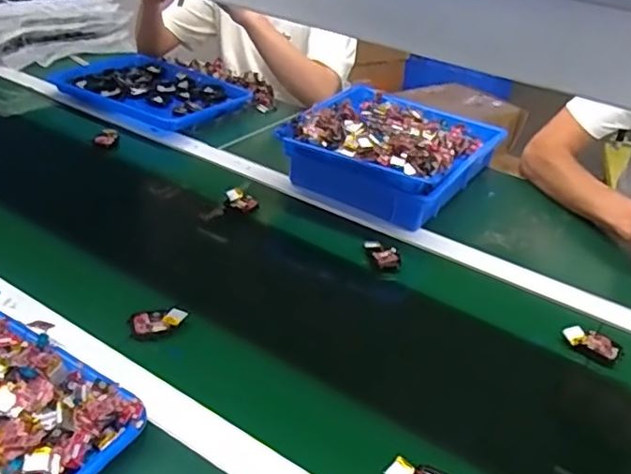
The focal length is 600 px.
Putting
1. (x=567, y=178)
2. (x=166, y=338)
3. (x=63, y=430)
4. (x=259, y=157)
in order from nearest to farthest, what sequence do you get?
(x=63, y=430), (x=166, y=338), (x=567, y=178), (x=259, y=157)

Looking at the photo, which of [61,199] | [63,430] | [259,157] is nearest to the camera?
[63,430]

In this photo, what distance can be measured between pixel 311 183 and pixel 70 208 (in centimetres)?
89.6

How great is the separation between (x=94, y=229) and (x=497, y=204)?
3.531ft

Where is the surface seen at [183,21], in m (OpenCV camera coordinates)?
(-0.280, -0.459, 1.264)

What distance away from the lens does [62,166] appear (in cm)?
146.1

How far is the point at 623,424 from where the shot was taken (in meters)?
1.092

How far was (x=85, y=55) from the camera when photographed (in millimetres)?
1240

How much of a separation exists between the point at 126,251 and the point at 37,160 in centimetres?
33.9

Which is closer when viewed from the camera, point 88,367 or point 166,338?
point 88,367

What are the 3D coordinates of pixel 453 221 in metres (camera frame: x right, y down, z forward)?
(0.200, -0.022, 0.875)

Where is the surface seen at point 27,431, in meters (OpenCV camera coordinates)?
(-0.226, 0.153, 0.462)

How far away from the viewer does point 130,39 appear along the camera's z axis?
1323 mm

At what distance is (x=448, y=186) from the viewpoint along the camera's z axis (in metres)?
0.870

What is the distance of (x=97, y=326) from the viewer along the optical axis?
0.994 meters

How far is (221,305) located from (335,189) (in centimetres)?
69.0

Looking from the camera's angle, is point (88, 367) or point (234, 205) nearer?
point (88, 367)

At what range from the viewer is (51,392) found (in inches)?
19.57

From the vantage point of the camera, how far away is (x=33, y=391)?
1.607 ft

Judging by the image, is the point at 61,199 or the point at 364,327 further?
the point at 61,199

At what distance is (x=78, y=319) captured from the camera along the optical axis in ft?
3.179

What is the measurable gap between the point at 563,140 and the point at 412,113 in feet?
0.798

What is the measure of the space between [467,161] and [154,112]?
536mm
